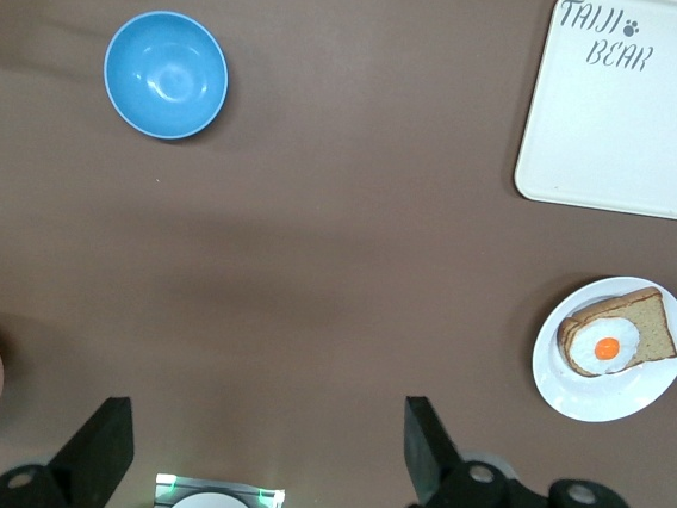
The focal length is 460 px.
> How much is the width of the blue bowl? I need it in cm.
13.5
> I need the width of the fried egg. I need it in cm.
9.1
